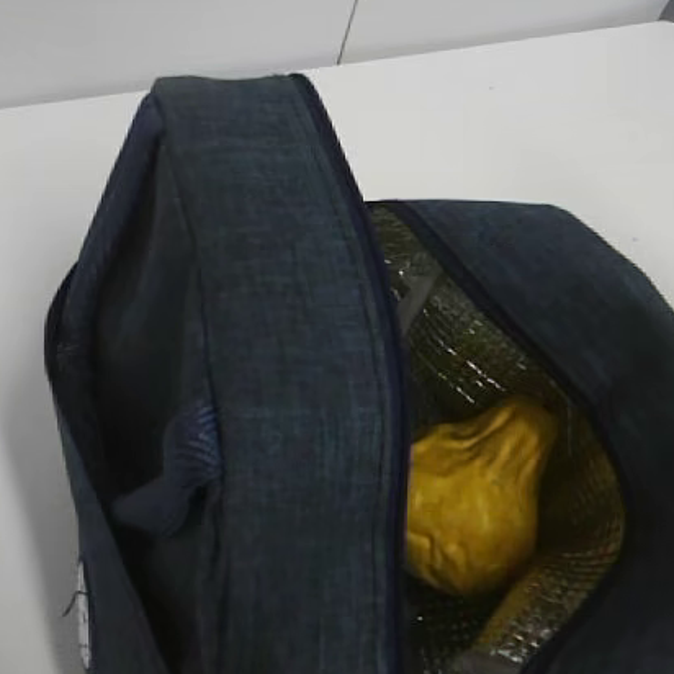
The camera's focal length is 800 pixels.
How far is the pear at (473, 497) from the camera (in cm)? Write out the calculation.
Actual size ≈ 8.1 cm
Edges: (452, 593), (493, 408)
Size in pixels = √((493 - 452)² + (593 - 408)²) = 189 px
Depth = focal length × actual size / size in pixels = 800 × 8.1 / 189 = 34.3 cm
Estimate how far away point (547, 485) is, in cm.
33.5
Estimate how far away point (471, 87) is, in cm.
57.4
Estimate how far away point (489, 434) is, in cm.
34.1
